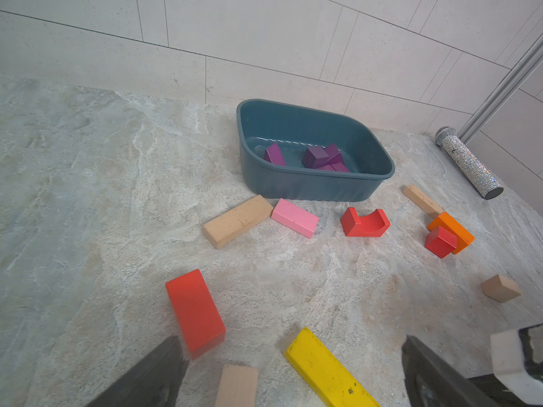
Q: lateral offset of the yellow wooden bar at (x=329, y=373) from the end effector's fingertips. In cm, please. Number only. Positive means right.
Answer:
3.0
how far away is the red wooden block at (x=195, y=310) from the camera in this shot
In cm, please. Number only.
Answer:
19.9
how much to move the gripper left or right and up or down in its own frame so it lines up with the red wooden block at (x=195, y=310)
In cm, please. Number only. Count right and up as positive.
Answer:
(-8.8, -7.7)
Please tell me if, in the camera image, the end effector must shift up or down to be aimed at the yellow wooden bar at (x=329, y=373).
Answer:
down
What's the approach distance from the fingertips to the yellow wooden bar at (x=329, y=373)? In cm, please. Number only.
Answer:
5.8
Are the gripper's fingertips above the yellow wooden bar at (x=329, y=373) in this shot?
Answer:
yes
